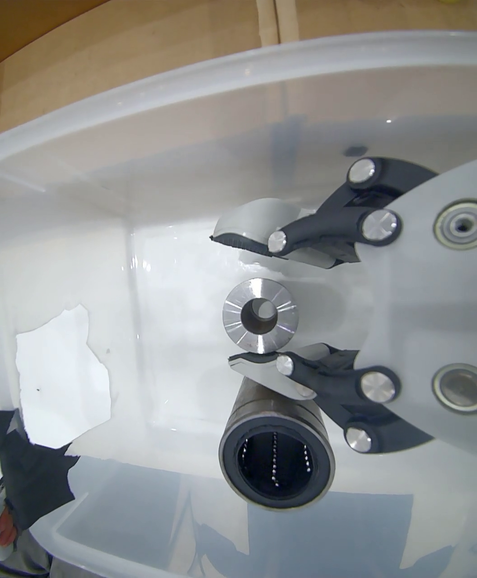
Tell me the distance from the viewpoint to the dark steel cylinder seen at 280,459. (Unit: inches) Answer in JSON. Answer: {"value_in": 4.3}
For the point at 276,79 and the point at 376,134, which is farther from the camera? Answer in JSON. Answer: {"value": "point at 376,134"}
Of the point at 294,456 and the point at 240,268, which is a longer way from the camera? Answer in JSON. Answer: {"value": "point at 240,268"}
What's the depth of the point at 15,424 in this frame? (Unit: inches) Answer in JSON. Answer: {"value_in": 3.6}
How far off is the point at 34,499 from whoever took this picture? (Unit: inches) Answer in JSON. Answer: {"value_in": 3.7}
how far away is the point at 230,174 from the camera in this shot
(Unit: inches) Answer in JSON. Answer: {"value_in": 4.3}
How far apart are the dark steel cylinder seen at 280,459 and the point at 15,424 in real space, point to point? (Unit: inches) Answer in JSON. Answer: {"value_in": 5.1}
